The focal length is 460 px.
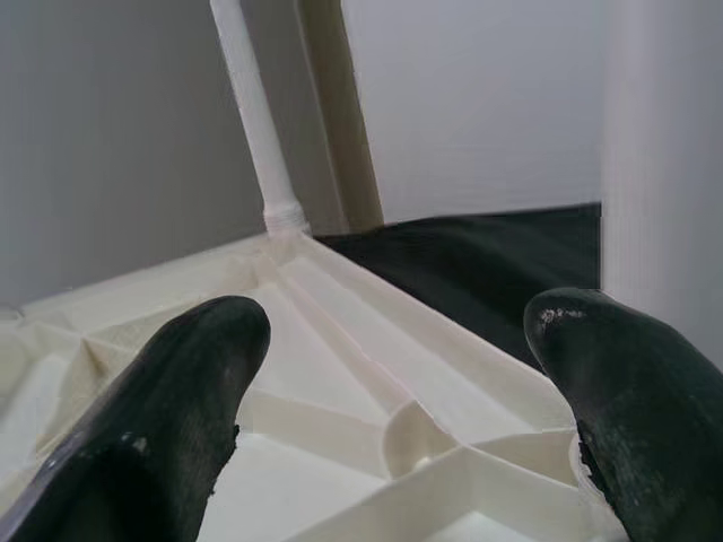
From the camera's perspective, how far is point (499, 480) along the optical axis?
13.9 cm

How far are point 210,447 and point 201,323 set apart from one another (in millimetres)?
20

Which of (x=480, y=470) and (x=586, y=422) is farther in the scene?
(x=480, y=470)

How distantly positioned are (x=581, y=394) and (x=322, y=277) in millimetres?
288

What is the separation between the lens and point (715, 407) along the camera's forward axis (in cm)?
6.2

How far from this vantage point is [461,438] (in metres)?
0.16

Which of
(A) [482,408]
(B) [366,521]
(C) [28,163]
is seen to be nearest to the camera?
(B) [366,521]

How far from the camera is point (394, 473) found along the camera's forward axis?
0.501 feet

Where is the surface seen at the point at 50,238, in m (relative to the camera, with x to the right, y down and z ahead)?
(-0.552, -0.046, 0.816)

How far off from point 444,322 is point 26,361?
28.6 centimetres

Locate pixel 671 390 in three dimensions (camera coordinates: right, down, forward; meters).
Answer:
(0.045, 0.018, 0.065)

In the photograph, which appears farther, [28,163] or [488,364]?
[28,163]

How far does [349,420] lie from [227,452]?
9.5 centimetres

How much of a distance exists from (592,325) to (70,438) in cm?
8.3

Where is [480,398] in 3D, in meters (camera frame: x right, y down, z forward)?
(0.051, 0.057, 0.194)

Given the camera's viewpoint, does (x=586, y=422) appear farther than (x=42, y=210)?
No

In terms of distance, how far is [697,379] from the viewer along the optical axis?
2.53 inches

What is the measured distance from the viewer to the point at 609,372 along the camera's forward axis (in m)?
0.07

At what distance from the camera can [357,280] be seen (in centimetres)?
31.3

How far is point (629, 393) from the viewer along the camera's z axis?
2.74 inches

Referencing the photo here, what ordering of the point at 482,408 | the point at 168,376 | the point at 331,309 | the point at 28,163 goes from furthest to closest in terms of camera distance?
the point at 28,163, the point at 331,309, the point at 482,408, the point at 168,376

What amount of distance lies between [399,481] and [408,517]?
0.01 metres

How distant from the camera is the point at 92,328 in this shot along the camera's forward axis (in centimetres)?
35.5
